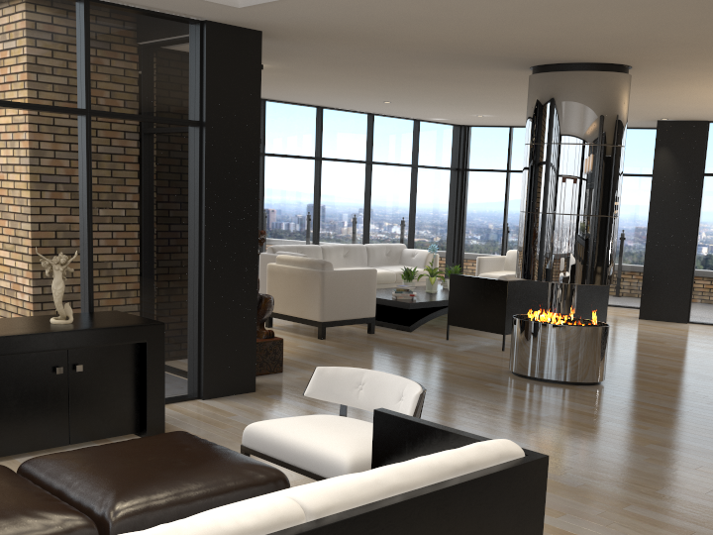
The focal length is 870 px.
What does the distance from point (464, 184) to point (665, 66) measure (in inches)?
282

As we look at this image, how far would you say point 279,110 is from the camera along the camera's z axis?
1193cm

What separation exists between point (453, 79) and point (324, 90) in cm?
204

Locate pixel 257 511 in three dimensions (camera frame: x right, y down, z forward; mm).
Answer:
(-249, 616, 2174)

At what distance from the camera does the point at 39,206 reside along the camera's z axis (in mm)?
5730

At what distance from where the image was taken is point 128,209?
20.2 ft

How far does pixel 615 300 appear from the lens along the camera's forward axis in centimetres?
1357

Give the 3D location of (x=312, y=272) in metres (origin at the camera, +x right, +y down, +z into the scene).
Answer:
(-0.47, 0.06, 9.53)

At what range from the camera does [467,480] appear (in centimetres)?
261

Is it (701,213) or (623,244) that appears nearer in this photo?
(701,213)

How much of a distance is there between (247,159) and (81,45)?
140 cm

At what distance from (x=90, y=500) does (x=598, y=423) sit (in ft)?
13.6

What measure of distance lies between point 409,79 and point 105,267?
4.18 meters

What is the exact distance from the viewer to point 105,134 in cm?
600

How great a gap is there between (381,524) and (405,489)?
0.16 meters

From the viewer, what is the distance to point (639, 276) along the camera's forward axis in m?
13.4

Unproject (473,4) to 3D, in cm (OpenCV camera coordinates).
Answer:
(71, -157, 538)

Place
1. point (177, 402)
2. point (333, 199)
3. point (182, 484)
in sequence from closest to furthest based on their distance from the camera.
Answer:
1. point (182, 484)
2. point (177, 402)
3. point (333, 199)

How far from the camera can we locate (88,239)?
19.4 feet

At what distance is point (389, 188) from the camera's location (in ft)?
44.2

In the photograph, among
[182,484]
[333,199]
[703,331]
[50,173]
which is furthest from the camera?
[333,199]

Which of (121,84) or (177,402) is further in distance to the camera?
(177,402)

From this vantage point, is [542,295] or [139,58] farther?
[542,295]
